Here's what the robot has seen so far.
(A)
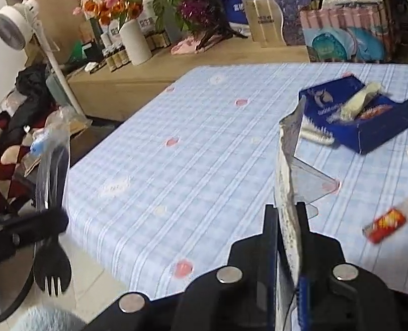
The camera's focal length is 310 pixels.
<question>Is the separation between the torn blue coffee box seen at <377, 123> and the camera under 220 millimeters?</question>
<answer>no</answer>
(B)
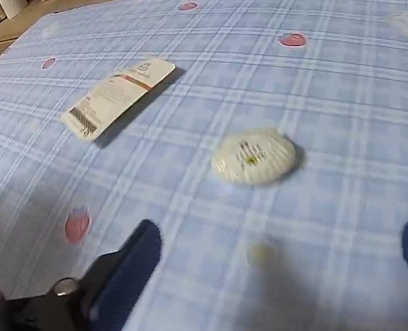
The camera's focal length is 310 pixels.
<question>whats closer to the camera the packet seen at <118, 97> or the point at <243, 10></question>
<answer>packet seen at <118, 97></answer>
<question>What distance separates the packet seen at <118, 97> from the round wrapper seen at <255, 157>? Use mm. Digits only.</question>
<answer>148</answer>
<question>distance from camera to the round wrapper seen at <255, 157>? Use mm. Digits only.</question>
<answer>191</answer>
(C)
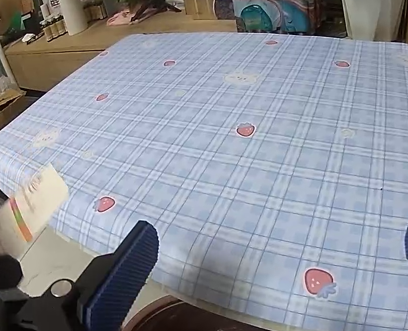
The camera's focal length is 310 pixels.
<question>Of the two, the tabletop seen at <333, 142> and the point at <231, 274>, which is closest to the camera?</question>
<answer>point at <231, 274></answer>
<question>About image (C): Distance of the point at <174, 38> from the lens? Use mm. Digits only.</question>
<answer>759</answer>
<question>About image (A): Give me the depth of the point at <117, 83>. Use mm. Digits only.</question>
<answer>1305</answer>
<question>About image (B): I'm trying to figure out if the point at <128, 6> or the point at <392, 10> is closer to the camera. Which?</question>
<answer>point at <392, 10></answer>
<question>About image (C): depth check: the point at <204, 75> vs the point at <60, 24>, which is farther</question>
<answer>point at <60, 24></answer>
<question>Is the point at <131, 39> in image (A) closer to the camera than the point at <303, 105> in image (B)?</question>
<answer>no</answer>
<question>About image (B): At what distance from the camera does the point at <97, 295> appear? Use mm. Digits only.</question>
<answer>79</answer>
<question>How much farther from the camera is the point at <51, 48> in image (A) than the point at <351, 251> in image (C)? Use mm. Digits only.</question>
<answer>1334</answer>
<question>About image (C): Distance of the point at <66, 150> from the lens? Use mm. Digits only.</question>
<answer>475</answer>
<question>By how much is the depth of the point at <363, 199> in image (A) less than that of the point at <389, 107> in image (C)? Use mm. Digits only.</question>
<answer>62</answer>
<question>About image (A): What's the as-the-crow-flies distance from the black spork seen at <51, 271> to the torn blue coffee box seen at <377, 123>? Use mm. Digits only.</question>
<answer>401</answer>
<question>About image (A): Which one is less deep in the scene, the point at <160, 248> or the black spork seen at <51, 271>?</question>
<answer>black spork seen at <51, 271></answer>
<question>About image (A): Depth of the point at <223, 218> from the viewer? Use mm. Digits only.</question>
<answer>394</answer>
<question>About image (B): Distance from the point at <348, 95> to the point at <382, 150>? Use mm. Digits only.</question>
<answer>59</answer>
